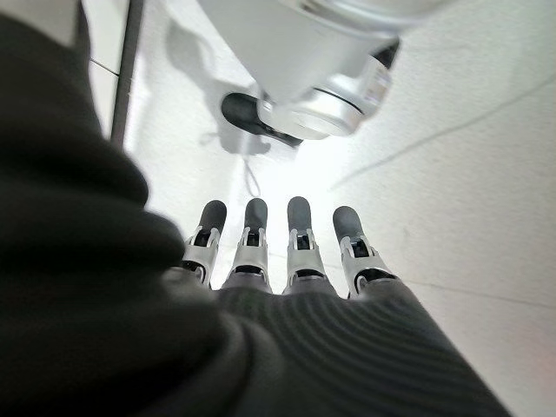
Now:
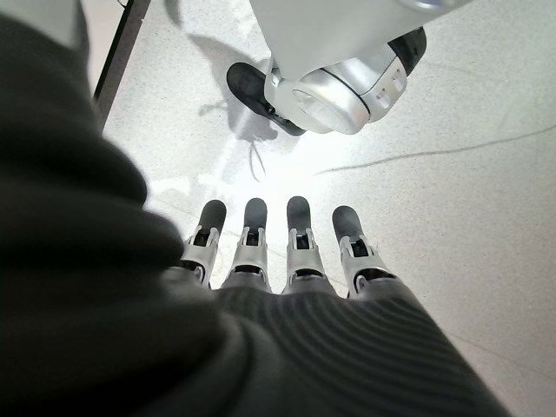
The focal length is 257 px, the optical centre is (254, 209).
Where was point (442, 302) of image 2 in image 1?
[486, 271]
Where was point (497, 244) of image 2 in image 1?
[525, 199]
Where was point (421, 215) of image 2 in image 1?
[440, 190]
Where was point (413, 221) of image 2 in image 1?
[433, 197]
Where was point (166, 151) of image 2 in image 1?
[181, 190]
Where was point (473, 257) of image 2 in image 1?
[505, 218]
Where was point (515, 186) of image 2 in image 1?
[526, 137]
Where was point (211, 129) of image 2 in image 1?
[217, 159]
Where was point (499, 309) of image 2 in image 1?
[547, 263]
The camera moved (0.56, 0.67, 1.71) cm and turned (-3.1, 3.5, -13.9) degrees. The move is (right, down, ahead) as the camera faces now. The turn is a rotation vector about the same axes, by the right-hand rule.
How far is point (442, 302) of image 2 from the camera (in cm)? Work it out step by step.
Same point in image 1: (486, 271)
Lens distortion: small
Corrected for the turn = (486, 271) rotated by (3.1, -3.5, 13.9) degrees = (437, 302)
Parallax in x = 437 - 442 = -5 px, too small to triangulate
Depth ≈ 54.5 cm
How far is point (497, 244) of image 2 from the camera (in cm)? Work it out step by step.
Same point in image 1: (525, 199)
Lens distortion: too large to triangulate
Depth ≈ 52.4 cm
